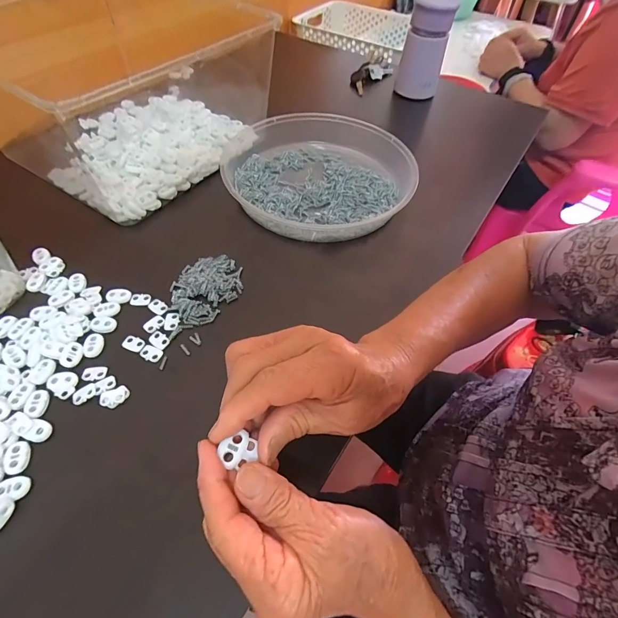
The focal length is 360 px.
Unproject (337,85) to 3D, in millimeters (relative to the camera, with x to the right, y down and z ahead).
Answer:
(68, -534, 858)

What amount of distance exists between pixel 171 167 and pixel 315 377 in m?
0.379

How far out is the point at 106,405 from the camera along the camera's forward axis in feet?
0.931

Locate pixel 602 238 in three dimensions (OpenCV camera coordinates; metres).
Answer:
(0.204, -0.049, 0.250)

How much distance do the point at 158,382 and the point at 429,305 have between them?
0.756 ft

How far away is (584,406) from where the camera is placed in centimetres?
22.7

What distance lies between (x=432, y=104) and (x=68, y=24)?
0.579 meters

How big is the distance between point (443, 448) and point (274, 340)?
240mm

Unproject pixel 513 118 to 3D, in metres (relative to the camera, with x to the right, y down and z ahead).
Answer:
(0.378, -0.351, 0.662)

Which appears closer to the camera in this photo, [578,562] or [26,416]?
[578,562]

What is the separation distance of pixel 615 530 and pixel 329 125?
51.5 centimetres

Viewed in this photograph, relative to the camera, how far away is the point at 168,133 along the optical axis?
1.595 ft

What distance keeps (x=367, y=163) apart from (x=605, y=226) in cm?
31.8

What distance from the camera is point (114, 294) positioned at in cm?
34.6

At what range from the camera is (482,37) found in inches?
43.79

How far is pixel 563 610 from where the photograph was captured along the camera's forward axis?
20.2 cm

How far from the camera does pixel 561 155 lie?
0.832 m

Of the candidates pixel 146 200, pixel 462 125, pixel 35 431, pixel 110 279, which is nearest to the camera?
pixel 35 431

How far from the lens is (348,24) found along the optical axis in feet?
3.224

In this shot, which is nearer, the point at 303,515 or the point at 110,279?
the point at 303,515

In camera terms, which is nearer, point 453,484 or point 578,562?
point 578,562

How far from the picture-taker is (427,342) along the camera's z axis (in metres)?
0.254

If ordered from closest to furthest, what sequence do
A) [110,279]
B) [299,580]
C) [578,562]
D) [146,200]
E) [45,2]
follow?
[299,580]
[578,562]
[110,279]
[146,200]
[45,2]
